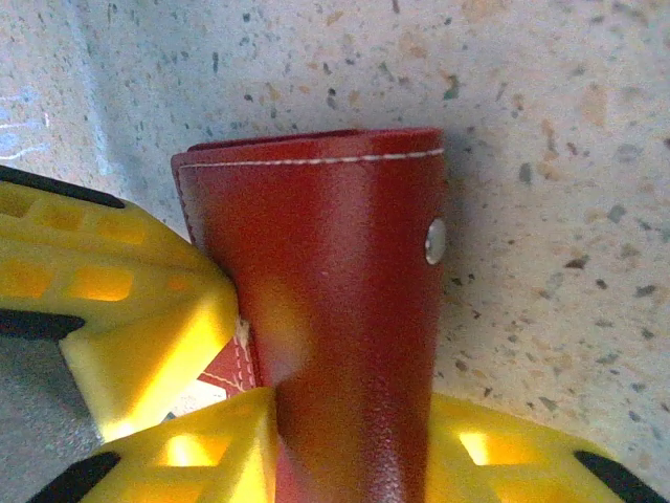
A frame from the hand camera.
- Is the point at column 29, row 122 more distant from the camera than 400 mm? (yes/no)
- no
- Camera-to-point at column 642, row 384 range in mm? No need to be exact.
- 61 mm
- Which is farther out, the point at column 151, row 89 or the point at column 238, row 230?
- the point at column 151, row 89
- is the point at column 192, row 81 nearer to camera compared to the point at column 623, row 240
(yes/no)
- no
